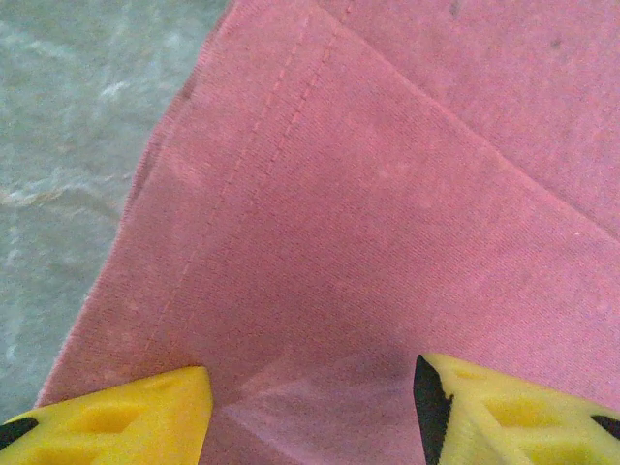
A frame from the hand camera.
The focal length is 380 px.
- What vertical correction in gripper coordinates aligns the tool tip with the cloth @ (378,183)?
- up: 1.7 inches
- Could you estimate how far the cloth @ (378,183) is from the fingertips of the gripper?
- 2.0 inches
